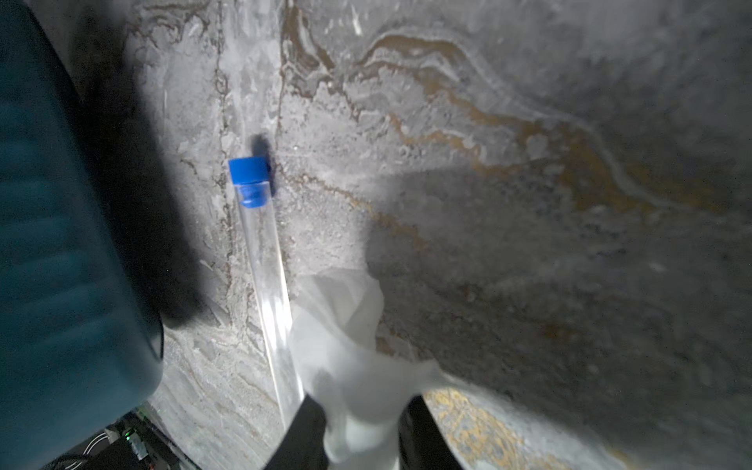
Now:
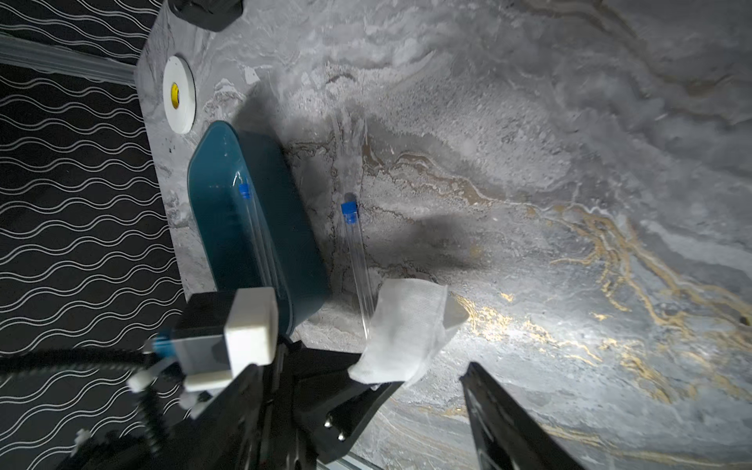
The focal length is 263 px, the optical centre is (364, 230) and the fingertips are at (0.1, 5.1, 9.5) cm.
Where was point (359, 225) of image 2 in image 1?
[274, 213]
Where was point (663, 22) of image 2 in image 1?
out of view
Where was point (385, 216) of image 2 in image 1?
[331, 202]
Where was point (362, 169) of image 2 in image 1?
[280, 78]
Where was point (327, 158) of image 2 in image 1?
[206, 47]
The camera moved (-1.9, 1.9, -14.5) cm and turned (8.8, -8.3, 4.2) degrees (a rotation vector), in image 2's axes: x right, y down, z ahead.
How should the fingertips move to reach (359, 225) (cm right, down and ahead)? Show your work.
In image 1: (274, 213)
Lens distortion: small
Corrected for the turn = (274, 213) rotated by (-8.8, 8.3, -4.2) degrees = (315, 258)
Parallax in x = 315 - 359 = -44 px
Pixels from centre = 315 - 364 = -49 px
Depth = (focal length · move right - pixels from centre · move ahead) / parallax = (263 · (-1.9) - (-49) · (-14.5)) / (-44) = (-499.7 - 710.5) / (-44) = -1210.2 / (-44) = 27.5 cm
Right of the camera = (x - centre x) · depth / focal length = (359 - 364) · 27.5 / 263 = -0.5 cm
Down from the camera = (y - centre y) · depth / focal length = (225 - 230) · 27.5 / 263 = -0.5 cm
From the fingertips = (right, down, depth) - fingertips = (-0.5, -0.5, 27.5) - (0.1, 5.1, 9.5) = (-0.6, -5.6, 18.0) cm
Between the fingers? no
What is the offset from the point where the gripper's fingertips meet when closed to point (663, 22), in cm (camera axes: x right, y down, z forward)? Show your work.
In image 1: out of view, so can't triangulate
Depth ≈ 13.3 cm
Right of the camera ≈ 15.2 cm
Down from the camera ≈ -9.8 cm
From the fingertips = (right, down, depth) - fingertips = (15.2, -9.8, 13.3) - (0.1, 5.1, 9.5) = (15.1, -14.9, 3.8) cm
Between the fingers? no
